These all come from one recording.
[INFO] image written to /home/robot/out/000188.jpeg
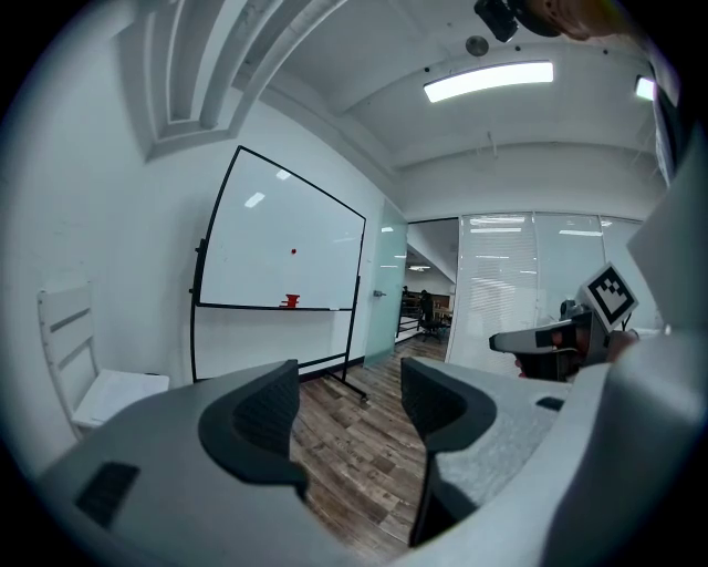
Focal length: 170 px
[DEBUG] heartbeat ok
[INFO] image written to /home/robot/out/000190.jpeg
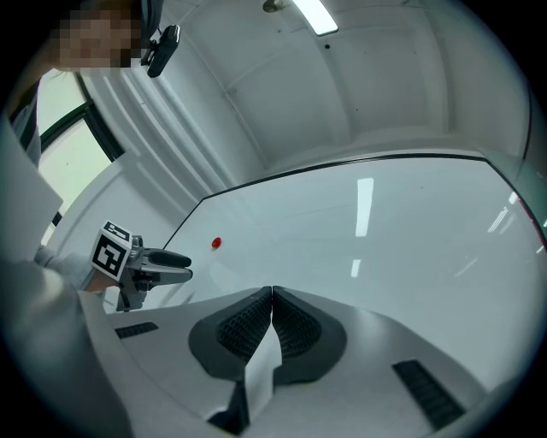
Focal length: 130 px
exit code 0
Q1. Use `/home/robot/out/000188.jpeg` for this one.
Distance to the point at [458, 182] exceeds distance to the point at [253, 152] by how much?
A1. 5.2 feet, approximately.

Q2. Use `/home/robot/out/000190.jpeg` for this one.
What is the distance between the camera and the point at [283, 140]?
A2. Its depth is about 5.8 feet.

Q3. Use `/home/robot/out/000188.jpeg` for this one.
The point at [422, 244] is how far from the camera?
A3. Depth: 11.7 feet.

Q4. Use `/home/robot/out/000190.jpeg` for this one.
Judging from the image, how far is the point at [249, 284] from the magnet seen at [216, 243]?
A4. Just about 0.5 feet.

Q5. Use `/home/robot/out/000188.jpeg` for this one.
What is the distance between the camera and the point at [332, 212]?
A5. I'd say 4.2 feet.

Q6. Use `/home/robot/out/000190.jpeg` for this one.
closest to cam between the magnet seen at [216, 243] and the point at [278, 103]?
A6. Going with the magnet seen at [216, 243].

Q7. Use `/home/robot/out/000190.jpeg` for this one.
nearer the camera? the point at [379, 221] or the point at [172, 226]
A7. That's the point at [379, 221].

